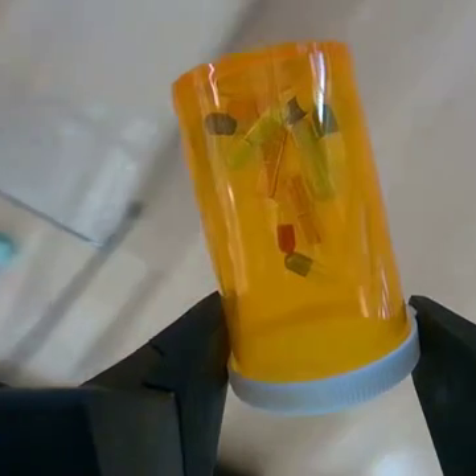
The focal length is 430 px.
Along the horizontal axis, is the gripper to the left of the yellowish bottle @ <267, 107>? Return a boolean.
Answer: False
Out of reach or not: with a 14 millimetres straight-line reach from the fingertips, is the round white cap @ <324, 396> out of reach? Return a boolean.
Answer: True
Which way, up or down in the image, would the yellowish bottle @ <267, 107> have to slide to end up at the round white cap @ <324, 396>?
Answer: Down
